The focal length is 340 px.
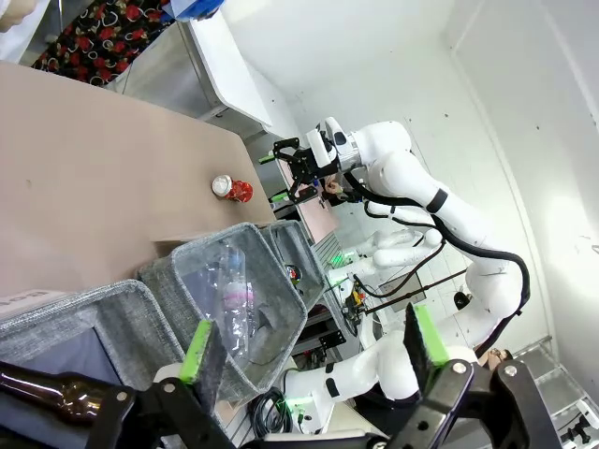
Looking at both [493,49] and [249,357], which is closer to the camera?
[249,357]

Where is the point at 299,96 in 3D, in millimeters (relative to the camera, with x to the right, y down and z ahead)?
(-6, -1482, 3597)

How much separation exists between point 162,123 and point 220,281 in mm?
348

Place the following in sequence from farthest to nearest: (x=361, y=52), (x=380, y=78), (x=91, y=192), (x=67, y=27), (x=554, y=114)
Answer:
(x=380, y=78) > (x=361, y=52) > (x=554, y=114) > (x=67, y=27) > (x=91, y=192)

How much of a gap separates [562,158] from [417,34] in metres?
1.90

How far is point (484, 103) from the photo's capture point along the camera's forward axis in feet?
9.54

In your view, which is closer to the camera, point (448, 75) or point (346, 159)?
point (346, 159)

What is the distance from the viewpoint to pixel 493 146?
10.089ft

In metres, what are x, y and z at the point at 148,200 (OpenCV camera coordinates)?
(-0.248, -0.047, 0.519)

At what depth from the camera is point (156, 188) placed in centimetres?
55.5

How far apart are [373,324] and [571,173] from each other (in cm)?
199.9

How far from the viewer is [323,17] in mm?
2361

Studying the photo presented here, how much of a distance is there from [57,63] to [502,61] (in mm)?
3043

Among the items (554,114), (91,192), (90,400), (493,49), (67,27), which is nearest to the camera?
(90,400)

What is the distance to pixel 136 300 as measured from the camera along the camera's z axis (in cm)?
33.0

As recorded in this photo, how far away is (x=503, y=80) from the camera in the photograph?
2408 mm

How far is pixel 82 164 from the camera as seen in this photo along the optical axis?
40.0 cm

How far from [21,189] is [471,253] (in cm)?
77.0

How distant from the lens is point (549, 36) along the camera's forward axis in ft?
5.10

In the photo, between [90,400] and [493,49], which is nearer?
[90,400]

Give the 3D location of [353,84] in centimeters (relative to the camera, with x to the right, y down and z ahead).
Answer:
(59.3, -159.9, 348.5)

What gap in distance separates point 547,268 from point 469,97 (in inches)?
77.31

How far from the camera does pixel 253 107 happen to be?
155.4 centimetres
